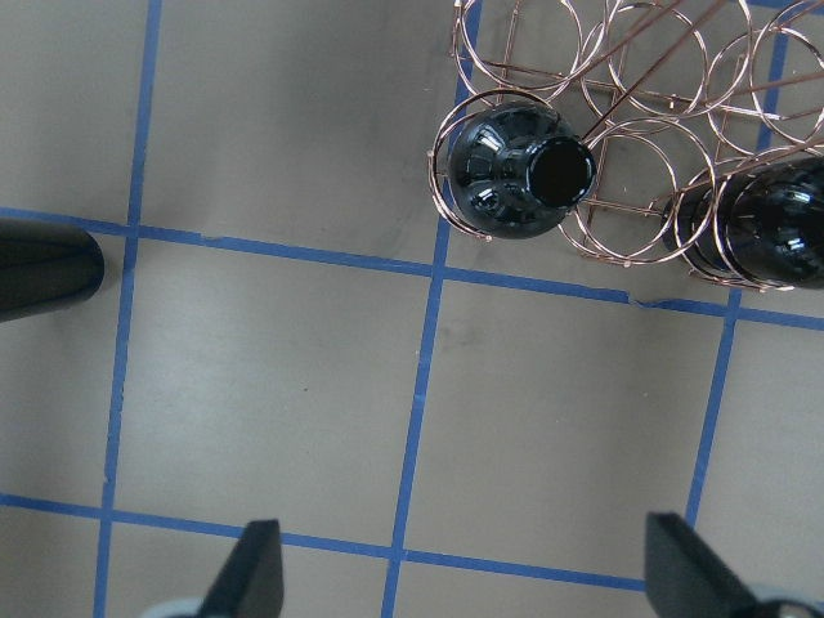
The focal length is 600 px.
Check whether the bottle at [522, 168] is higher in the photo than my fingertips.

Yes.

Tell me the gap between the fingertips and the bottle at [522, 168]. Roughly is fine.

It's 132 mm.

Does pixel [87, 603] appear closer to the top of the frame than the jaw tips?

No.

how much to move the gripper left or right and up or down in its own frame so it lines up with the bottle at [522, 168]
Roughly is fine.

The gripper should go 28 mm to the right and 103 mm up.

